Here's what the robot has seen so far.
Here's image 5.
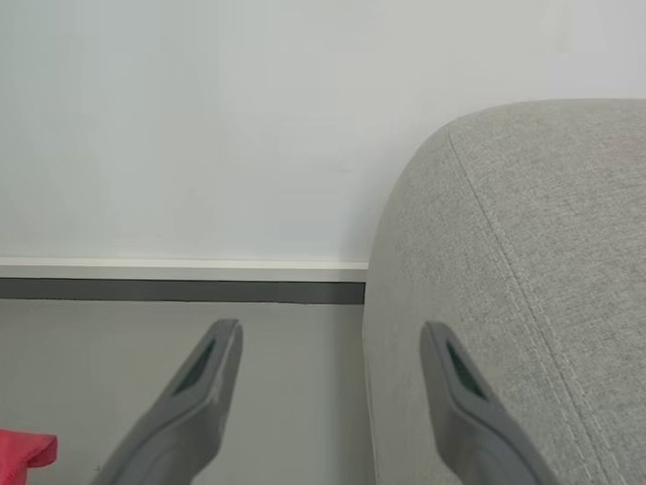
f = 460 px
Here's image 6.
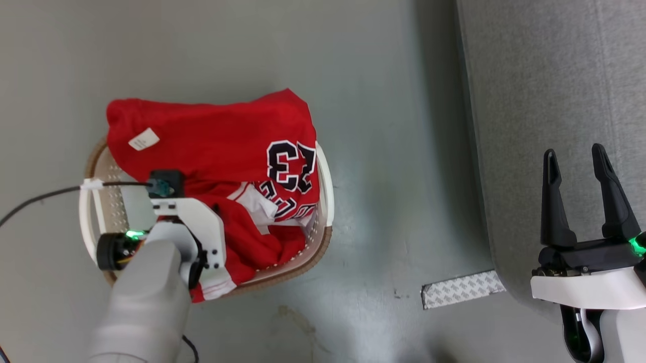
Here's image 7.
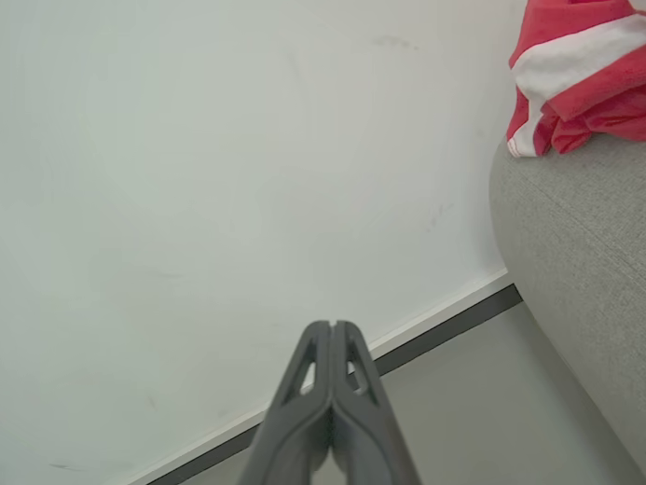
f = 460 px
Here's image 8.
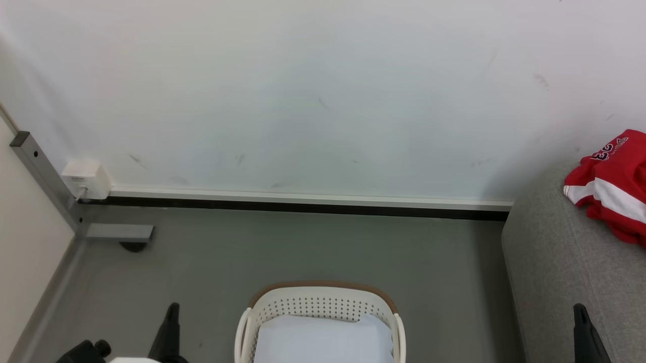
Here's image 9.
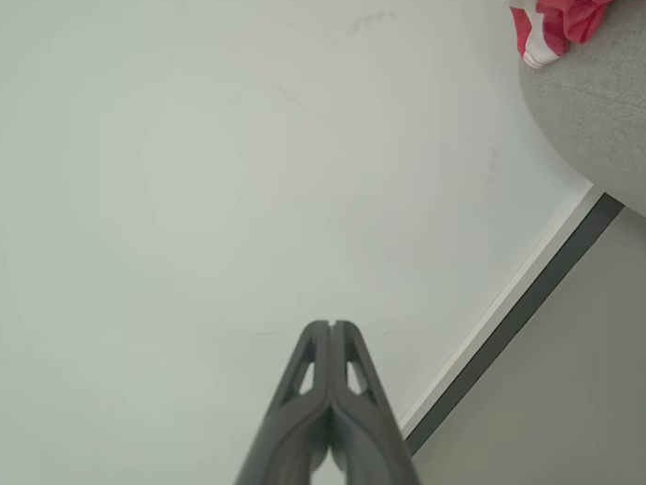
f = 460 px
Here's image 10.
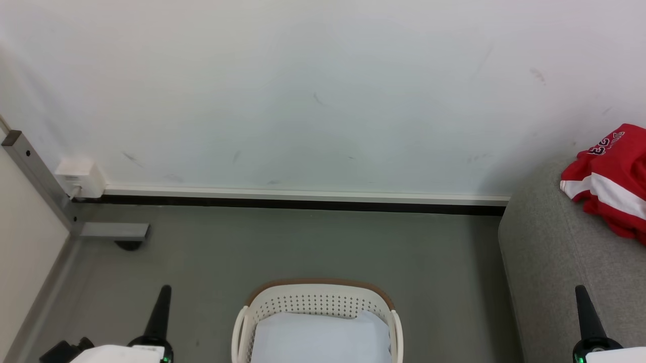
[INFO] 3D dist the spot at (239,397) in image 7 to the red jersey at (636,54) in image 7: 723 mm
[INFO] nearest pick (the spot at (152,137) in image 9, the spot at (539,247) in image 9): The spot at (152,137) in image 9
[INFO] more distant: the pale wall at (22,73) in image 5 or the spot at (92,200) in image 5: The spot at (92,200) in image 5
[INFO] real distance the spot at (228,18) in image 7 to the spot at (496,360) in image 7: 560 mm
